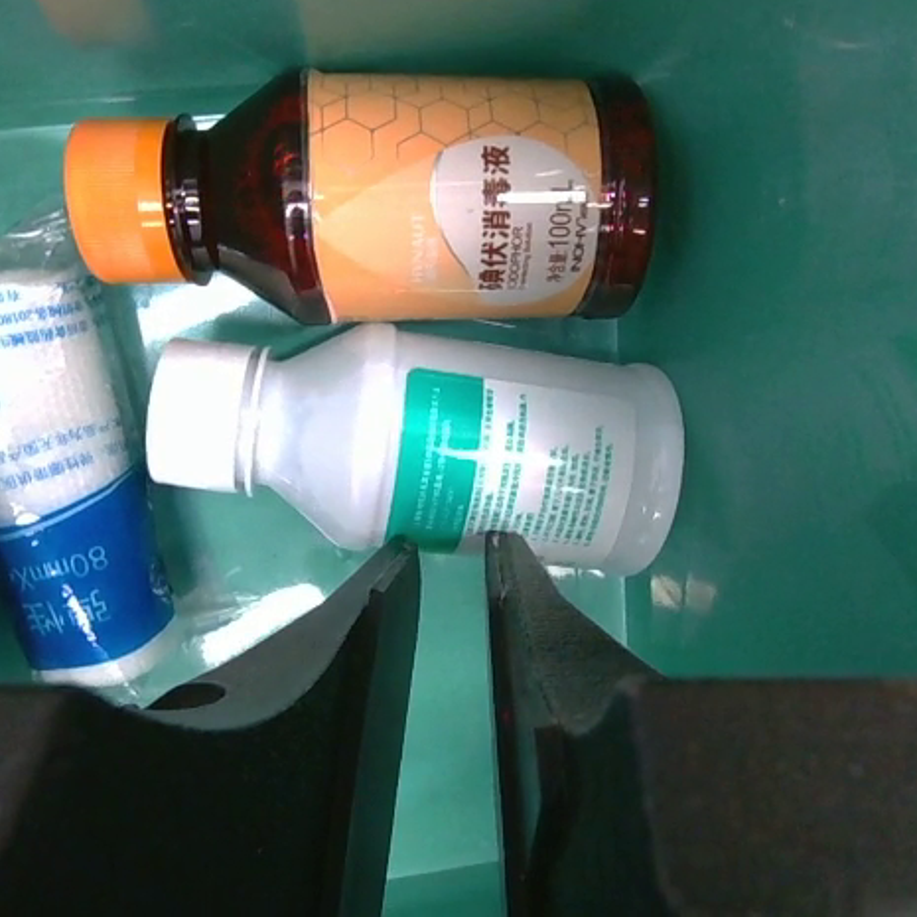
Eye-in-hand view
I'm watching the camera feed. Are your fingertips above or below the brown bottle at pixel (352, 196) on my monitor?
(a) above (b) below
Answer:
(b) below
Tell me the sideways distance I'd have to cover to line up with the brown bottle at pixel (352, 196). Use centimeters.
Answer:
1.4 cm to the left
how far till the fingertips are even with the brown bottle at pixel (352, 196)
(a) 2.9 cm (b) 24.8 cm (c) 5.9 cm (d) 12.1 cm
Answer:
(a) 2.9 cm
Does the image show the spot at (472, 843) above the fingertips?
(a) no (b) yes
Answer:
(a) no
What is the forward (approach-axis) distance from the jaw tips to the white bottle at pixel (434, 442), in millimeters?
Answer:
5 mm
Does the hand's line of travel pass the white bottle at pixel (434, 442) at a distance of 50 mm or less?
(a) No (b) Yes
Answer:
(b) Yes
